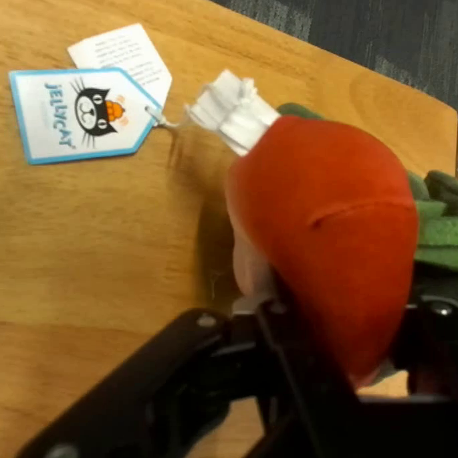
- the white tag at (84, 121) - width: 1.3 inches.
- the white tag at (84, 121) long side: 2.0 inches.
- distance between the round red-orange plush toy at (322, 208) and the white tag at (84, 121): 4.0 inches.
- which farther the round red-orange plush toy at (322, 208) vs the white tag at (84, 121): The white tag.
